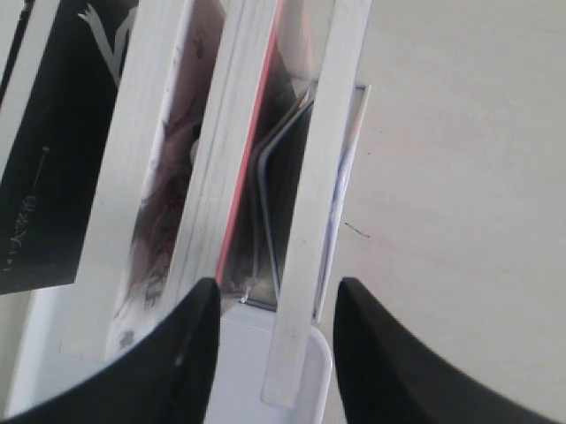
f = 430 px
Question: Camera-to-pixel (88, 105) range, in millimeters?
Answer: 193

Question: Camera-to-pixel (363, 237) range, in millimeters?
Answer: 342

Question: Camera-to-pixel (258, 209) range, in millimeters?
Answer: 195

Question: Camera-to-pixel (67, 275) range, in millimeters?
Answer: 212

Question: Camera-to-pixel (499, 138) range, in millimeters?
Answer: 330

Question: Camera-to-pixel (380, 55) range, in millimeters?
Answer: 350

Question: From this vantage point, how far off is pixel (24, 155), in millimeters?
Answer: 169

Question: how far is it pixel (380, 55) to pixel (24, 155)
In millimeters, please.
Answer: 272

